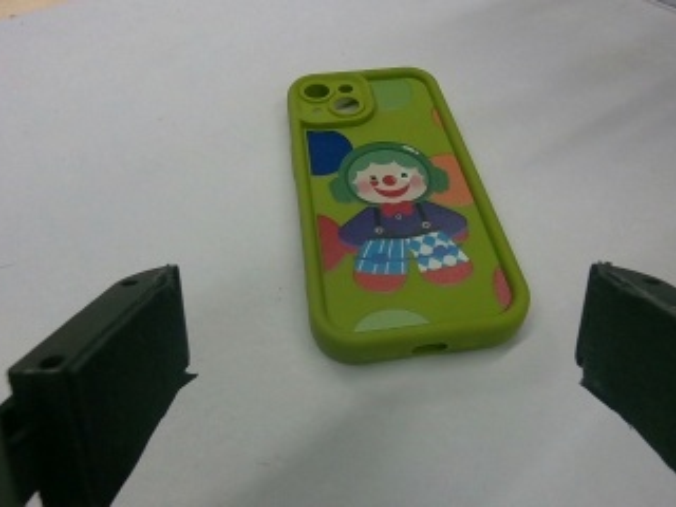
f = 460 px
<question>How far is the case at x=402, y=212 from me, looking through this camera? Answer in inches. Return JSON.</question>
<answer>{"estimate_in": 7.1}</answer>
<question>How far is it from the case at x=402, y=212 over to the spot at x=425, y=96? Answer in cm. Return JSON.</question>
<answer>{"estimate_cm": 8.1}</answer>
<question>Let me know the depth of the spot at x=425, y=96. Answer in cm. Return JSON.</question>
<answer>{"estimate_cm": 22.9}</answer>
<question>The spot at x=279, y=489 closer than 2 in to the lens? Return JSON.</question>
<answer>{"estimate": false}</answer>
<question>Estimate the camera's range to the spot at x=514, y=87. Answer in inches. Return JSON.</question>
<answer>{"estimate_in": 9.9}</answer>
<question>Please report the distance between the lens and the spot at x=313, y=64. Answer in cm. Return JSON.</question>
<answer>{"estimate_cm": 26.6}</answer>
